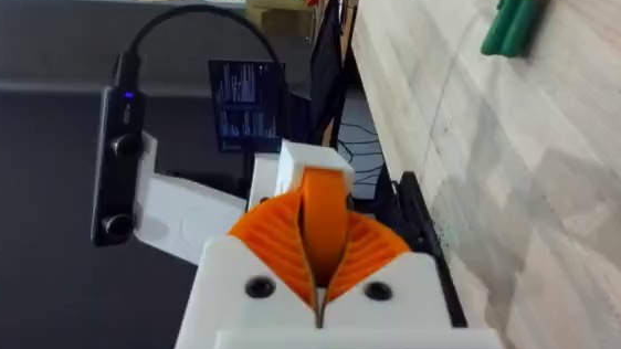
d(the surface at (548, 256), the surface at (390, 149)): 0.34 m
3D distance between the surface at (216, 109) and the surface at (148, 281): 1.06 m
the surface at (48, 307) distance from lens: 2.14 m
